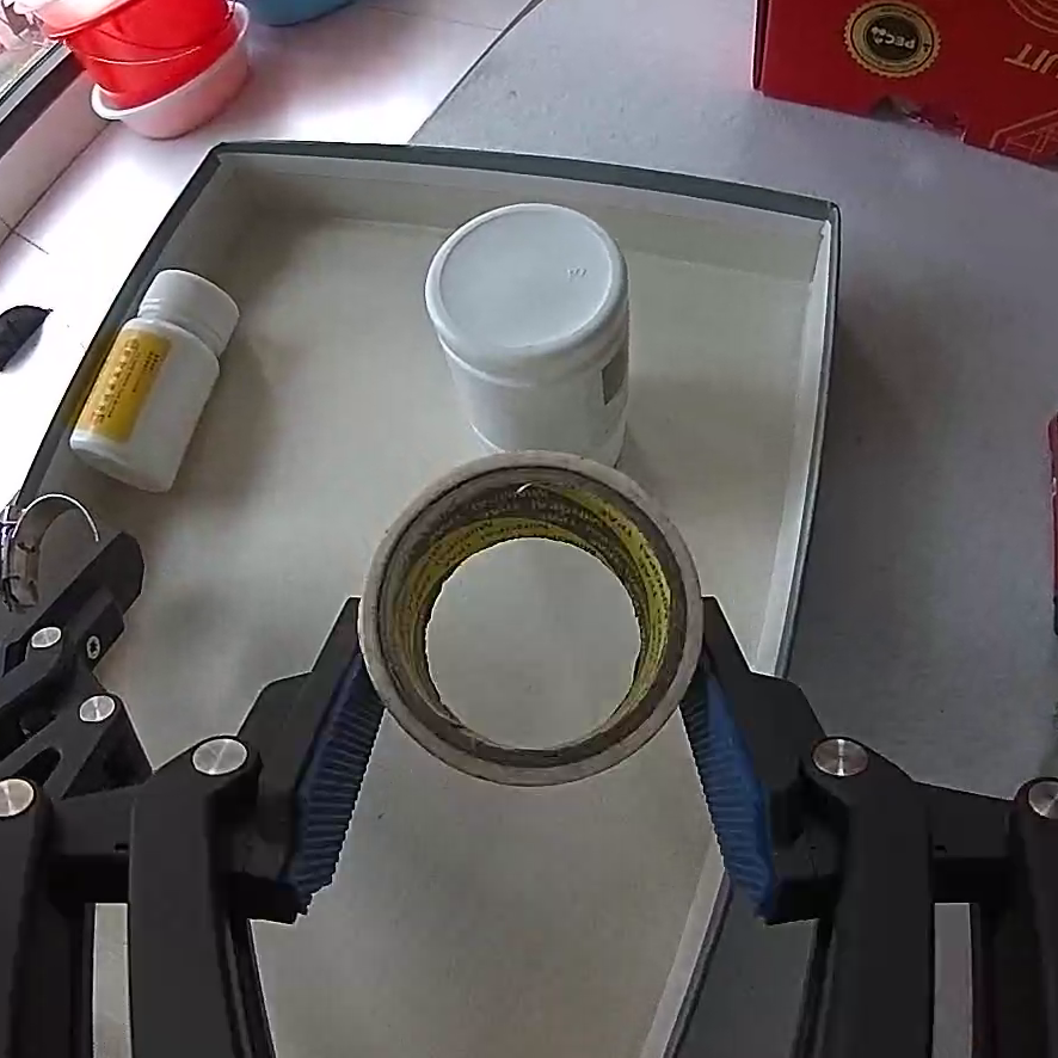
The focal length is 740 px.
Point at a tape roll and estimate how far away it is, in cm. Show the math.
Position in the image: (554, 497)
Edges: (414, 500), (650, 737)
Apparent size = √((650 − 414)² + (737 − 500)²) = 334 px
True size ≈ 4.5 cm
Distance = focal length × true size / apparent size = 740 × 4.5 / 334 = 10.0 cm
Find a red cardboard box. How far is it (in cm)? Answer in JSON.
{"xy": [1032, 66], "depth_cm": 19.1}
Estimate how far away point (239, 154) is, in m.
0.230
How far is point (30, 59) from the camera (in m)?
1.061
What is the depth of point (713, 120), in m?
0.251
